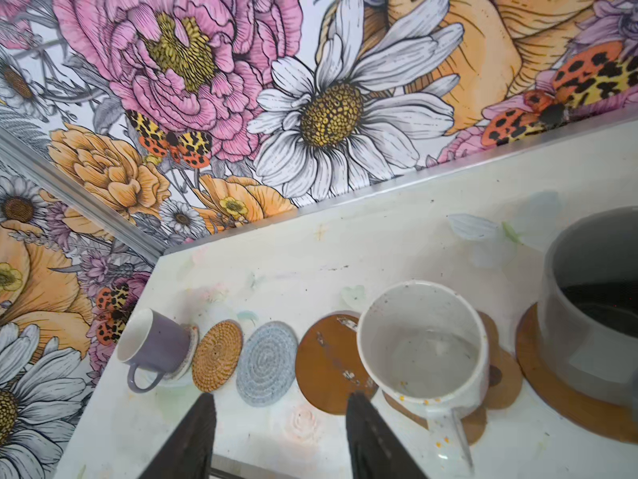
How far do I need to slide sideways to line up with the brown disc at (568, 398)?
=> Close to 22.8 cm right.
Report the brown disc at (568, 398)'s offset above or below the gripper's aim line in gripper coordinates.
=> The TCP, moving up or down in the gripper's own frame to center on the brown disc at (568, 398), needs to go 10.1 cm down.
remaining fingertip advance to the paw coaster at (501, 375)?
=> Still 10.5 cm.
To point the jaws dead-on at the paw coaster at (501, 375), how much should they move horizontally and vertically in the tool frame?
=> The alignment correction needed for the paw coaster at (501, 375) in the gripper's own frame is 20.2 cm right and 11.2 cm down.
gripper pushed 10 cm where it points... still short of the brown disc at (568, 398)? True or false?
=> False
